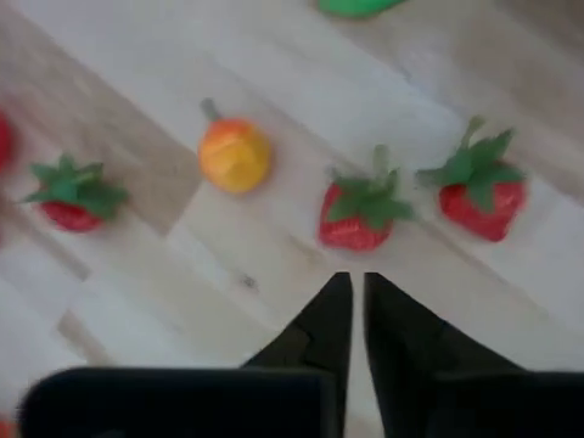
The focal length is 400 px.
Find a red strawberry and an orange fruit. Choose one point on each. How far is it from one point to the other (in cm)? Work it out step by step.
Red strawberry: at (80, 201), depth ≈ 18.4 cm
Orange fruit: at (235, 150), depth ≈ 16.7 cm
Gap in the image plane ≈ 7.9 cm
Depth gap = 18.4 - 16.7 = 1.7 cm
Straight-line distance = sqrt(gap in the image plane^2 + depth gap^2) = sqrt(7.9^2 + 1.7^2) = 8.1 cm
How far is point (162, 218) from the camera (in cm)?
20.6
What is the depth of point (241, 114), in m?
0.192
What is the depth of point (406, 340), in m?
0.068
